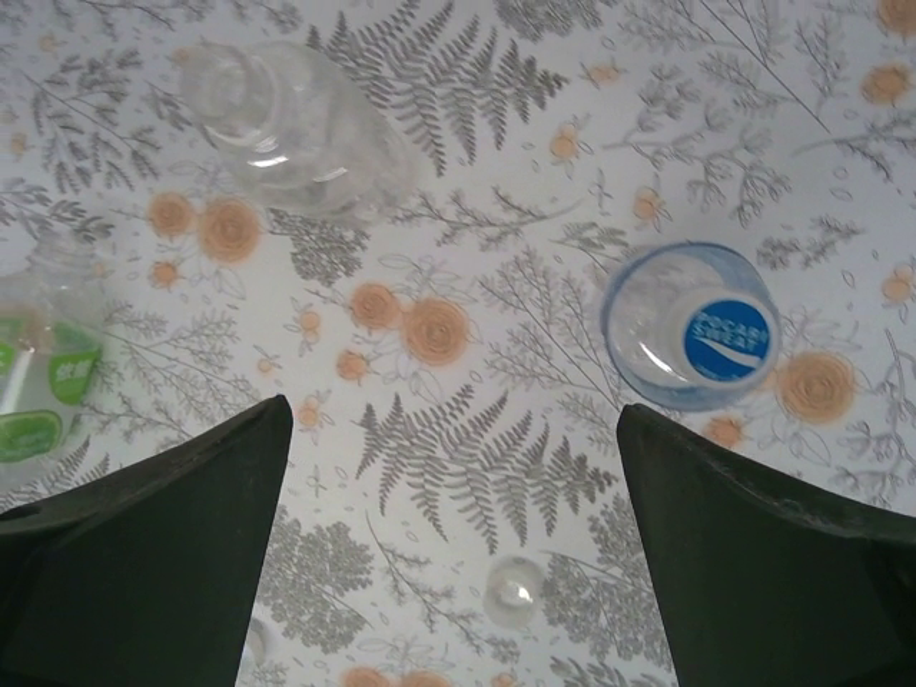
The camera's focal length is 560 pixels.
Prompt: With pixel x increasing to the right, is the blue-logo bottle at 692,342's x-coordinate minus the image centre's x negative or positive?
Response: Positive

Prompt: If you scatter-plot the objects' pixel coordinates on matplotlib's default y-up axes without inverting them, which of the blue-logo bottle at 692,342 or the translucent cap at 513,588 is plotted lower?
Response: The blue-logo bottle

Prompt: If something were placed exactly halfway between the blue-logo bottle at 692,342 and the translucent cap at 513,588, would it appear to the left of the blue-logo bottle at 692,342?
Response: Yes

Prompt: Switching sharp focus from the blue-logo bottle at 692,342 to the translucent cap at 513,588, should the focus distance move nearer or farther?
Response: Farther

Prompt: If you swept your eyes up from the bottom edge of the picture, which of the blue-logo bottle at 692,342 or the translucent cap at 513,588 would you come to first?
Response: The translucent cap

